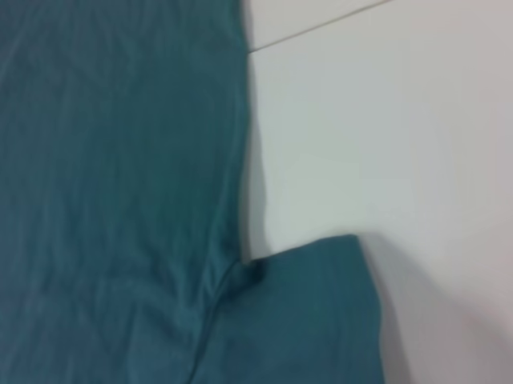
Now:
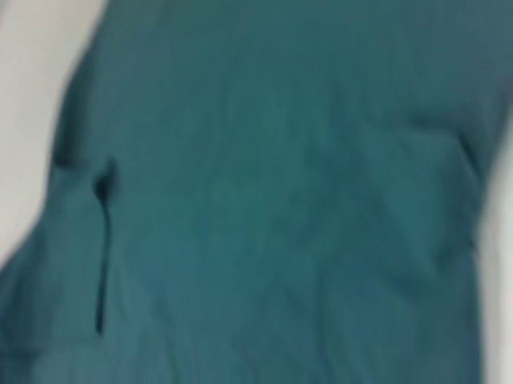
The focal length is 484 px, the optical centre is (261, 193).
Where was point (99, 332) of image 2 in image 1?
out of view
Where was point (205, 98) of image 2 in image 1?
out of view
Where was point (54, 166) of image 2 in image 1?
out of view
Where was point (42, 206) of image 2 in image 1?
out of view
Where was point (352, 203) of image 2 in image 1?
[92, 336]
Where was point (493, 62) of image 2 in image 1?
[207, 185]
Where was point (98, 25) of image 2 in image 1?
out of view
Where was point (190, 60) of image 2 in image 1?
out of view
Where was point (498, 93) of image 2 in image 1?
[212, 214]
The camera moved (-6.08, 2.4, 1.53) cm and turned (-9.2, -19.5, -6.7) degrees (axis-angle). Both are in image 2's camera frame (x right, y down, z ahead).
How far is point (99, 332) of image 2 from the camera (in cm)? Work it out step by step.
Match in image 1: out of view, so can't triangulate
Estimated depth ≈ 41.8 cm
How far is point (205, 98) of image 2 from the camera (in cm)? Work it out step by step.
Match in image 1: out of view, so can't triangulate
Estimated depth ≈ 44.2 cm
